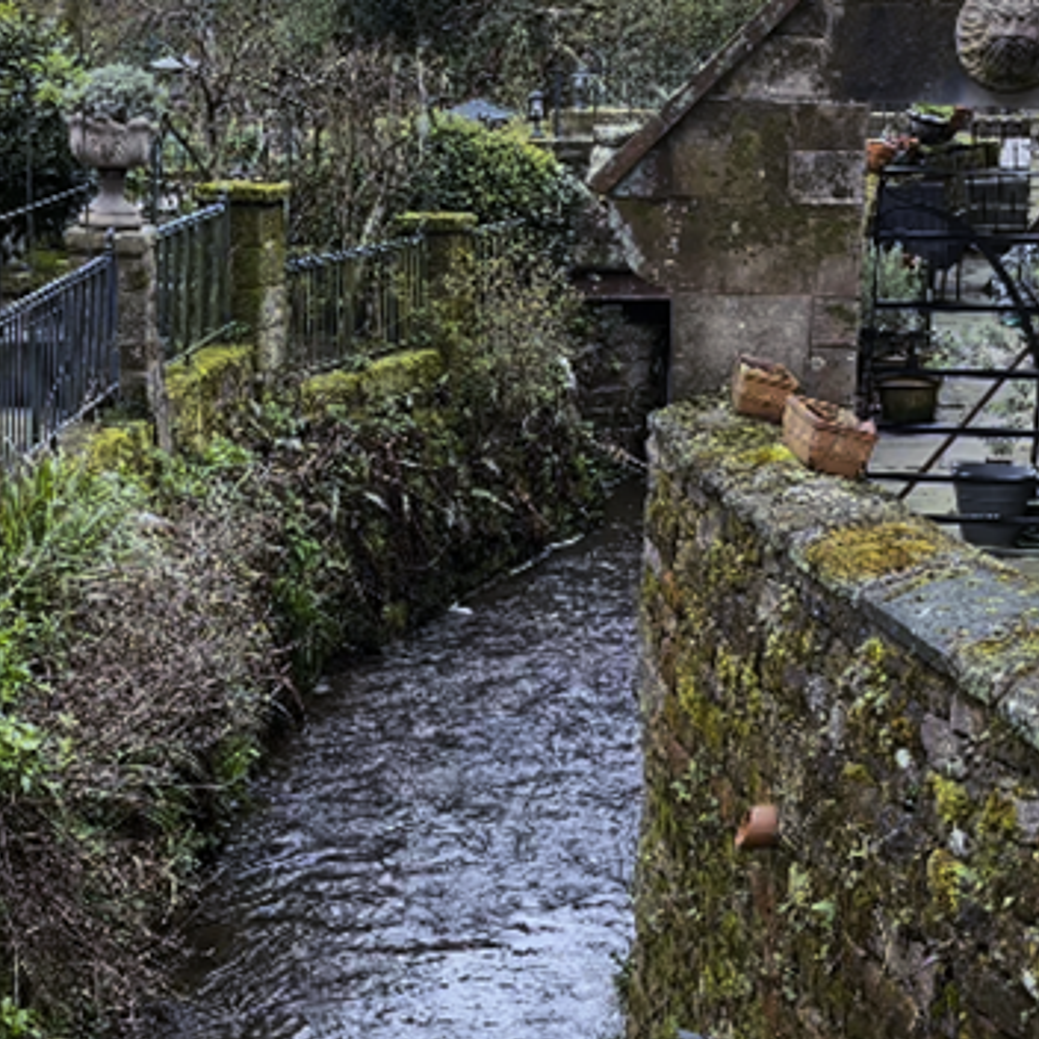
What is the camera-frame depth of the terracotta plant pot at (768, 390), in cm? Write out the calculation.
Edges: (731, 374), (796, 391)
Actual size across the line of sight ~ 24.4 cm
Apparent size = sqrt((796 - 731)**2 + (391 - 374)**2) = 67 px
Focal length ~ 2250 px
Depth = focal length * actual size / apparent size = 2250 * 24.4 / 67 = 819.4 cm
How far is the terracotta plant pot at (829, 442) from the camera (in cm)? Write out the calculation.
Edges: (781, 422), (872, 453)
Actual size across the line of sight ~ 31.4 cm
Apparent size = sqrt((872 - 781)**2 + (453 - 422)**2) = 96 px
Depth = focal length * actual size / apparent size = 2250 * 31.4 / 96 = 735.9 cm
